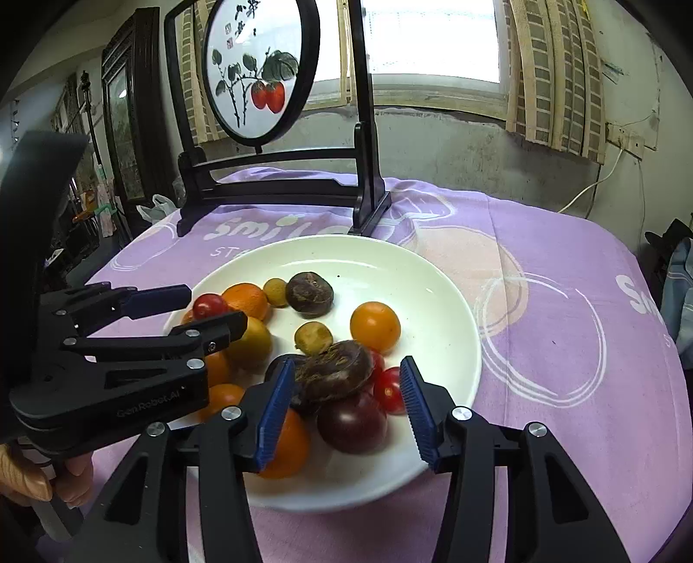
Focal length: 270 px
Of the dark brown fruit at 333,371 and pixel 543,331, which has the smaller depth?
the dark brown fruit at 333,371

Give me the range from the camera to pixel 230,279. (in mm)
approx. 258 millimeters

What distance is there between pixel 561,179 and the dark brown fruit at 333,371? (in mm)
approx. 996 millimeters

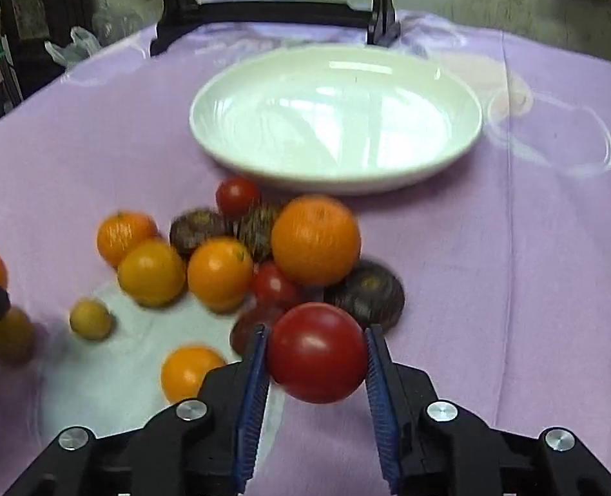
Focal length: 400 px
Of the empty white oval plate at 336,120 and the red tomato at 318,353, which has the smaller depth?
the red tomato

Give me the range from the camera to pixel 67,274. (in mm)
approx. 251 millimeters

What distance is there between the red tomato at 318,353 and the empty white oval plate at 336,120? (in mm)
approx. 286 millimeters

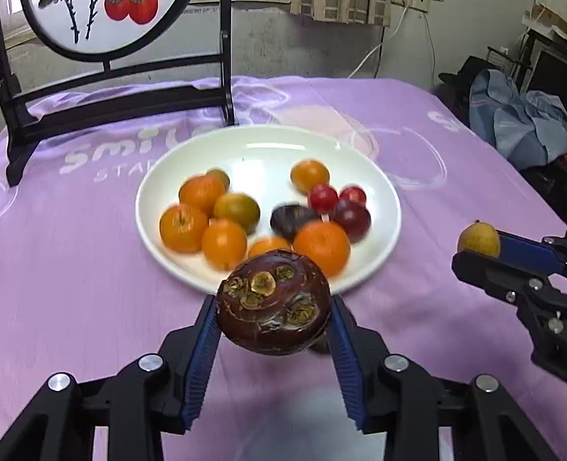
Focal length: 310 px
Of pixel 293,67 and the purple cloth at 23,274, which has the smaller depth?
the purple cloth at 23,274

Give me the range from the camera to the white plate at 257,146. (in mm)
approx. 379 millimeters

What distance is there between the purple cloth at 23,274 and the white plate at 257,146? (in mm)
approx. 308 millimeters

